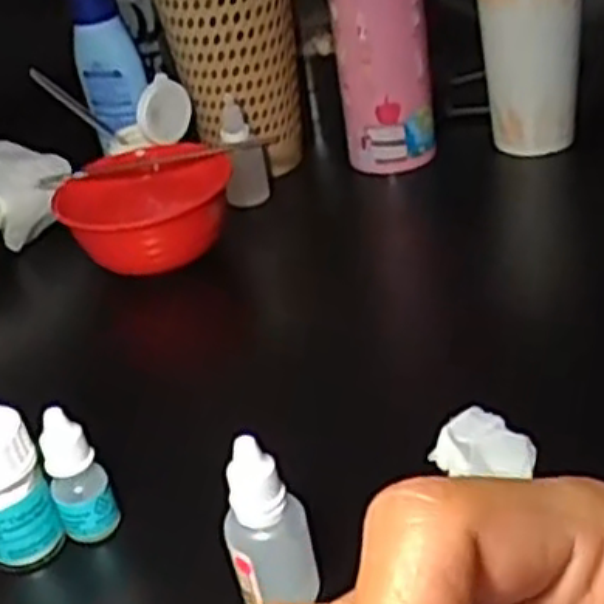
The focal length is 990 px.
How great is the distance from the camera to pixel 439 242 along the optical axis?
0.730 metres

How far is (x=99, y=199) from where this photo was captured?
24.60 inches

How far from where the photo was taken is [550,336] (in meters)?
0.763

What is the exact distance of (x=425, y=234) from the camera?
2.383 feet

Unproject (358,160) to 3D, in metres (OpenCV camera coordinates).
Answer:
(0.039, -0.098, 0.686)

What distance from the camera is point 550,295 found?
0.742 metres

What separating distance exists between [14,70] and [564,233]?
15.84 inches

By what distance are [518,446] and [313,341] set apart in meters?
0.372

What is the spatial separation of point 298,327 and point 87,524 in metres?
0.374

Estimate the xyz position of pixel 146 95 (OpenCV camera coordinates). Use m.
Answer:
(-0.101, -0.134, 0.651)

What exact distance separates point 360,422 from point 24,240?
1.023 feet

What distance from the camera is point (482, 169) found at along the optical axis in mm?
688

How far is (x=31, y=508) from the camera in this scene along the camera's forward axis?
16.09 inches

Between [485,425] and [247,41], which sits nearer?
[485,425]

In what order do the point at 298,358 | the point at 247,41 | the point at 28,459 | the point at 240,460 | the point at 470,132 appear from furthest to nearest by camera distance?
the point at 298,358, the point at 470,132, the point at 247,41, the point at 28,459, the point at 240,460

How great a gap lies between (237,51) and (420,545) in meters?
0.528

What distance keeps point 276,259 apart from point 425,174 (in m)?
0.131

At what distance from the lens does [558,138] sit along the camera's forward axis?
0.666m

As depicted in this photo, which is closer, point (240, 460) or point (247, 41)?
point (240, 460)

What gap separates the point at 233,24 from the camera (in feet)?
2.077

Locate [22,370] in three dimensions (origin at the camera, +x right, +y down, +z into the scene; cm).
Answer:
(-19.8, 4.9, 70.8)

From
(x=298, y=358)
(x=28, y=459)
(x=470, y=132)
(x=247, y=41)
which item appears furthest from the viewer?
(x=298, y=358)

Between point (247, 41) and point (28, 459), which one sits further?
point (247, 41)
